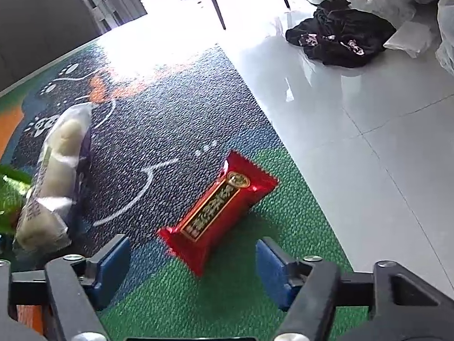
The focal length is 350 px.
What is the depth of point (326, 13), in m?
1.485
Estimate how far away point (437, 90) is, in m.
1.046
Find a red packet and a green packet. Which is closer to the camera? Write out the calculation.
Red packet: pixel (241, 185), depth ≈ 18.9 cm
Green packet: pixel (13, 182), depth ≈ 25.4 cm
Compare the depths: 18.9 < 25.4
Closer: red packet
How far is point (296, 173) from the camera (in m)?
0.199
